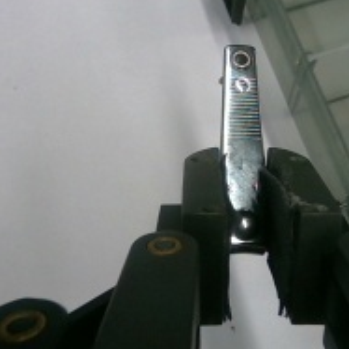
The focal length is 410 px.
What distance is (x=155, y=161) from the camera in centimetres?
17.3

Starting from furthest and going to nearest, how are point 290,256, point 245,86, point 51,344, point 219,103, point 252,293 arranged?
point 219,103, point 252,293, point 245,86, point 290,256, point 51,344

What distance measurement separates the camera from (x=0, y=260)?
16.9 cm

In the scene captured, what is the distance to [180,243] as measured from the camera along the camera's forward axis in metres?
0.076

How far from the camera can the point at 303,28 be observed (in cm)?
18.0

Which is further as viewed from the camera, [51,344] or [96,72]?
[96,72]

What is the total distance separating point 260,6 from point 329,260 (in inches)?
4.48

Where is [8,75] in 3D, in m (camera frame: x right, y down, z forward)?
(-0.074, -0.045, 0.193)

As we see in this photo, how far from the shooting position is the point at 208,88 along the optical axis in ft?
0.587

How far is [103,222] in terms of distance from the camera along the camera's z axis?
0.551 ft

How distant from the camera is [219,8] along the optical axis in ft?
0.623

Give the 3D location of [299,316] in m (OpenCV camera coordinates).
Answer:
(0.026, 0.029, 0.079)

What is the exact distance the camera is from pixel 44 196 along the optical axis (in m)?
0.174

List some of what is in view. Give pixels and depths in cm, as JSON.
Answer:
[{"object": "small silver nail clipper", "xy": [241, 124], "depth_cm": 11.1}]

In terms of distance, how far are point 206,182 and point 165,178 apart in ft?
0.255

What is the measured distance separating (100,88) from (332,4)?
112 mm

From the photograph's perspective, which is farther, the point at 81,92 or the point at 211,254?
the point at 81,92

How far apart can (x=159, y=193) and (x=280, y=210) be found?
0.289 ft
